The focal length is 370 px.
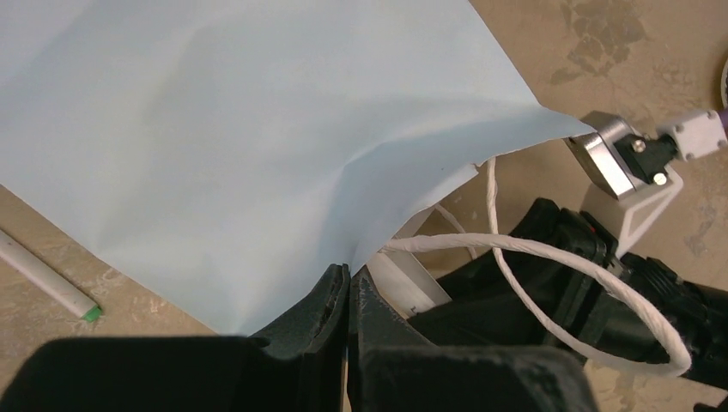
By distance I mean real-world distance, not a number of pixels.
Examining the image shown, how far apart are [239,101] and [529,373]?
23.5 cm

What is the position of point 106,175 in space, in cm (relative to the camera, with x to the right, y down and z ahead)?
(-16.9, -2.2, 23.6)

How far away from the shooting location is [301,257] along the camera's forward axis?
234mm

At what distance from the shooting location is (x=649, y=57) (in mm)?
356

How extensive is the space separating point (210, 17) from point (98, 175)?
0.405 ft

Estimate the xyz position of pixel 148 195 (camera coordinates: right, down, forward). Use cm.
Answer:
(-14.5, -1.0, 24.2)

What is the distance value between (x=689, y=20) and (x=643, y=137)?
1.006 ft

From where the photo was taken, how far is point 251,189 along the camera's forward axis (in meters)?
0.24

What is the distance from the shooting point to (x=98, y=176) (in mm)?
235

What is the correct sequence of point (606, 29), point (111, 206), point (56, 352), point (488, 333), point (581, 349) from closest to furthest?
point (56, 352), point (581, 349), point (488, 333), point (111, 206), point (606, 29)

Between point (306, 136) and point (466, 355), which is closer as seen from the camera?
point (466, 355)

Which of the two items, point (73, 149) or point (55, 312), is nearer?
point (73, 149)

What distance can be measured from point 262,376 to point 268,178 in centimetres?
20.9

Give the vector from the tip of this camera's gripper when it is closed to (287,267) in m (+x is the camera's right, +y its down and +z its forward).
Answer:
(-0.045, 0.013, 0.089)

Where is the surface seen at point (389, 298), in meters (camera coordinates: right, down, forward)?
(0.013, 0.057, 0.237)

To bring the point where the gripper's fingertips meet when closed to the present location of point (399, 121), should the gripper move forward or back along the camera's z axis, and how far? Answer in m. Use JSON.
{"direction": "forward", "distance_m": 0.058}

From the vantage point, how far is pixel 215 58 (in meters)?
0.23

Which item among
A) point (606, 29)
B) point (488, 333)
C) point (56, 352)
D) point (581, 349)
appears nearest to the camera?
point (56, 352)

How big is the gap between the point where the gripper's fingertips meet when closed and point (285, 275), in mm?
103

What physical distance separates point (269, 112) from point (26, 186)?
15.6 cm

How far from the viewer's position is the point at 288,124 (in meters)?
0.23

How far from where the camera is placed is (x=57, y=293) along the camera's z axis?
24.7 centimetres

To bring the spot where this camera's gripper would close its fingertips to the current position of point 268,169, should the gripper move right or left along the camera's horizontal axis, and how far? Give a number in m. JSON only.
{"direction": "left", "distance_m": 0.057}

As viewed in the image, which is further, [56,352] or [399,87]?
[399,87]

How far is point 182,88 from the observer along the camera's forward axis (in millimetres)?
232

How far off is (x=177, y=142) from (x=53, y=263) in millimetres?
124

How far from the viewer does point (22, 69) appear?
22.0 cm
